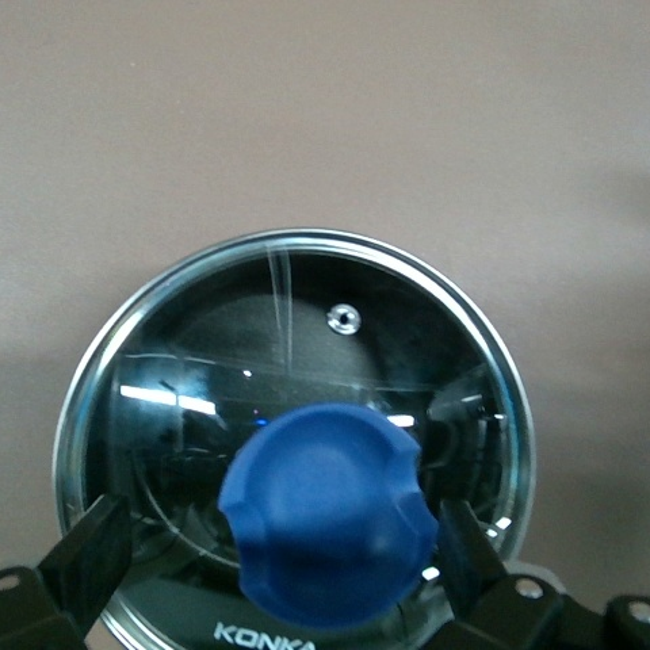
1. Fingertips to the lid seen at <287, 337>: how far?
about 3.7in
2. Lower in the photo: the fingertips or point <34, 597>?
point <34, 597>
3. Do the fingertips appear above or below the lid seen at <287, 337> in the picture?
below
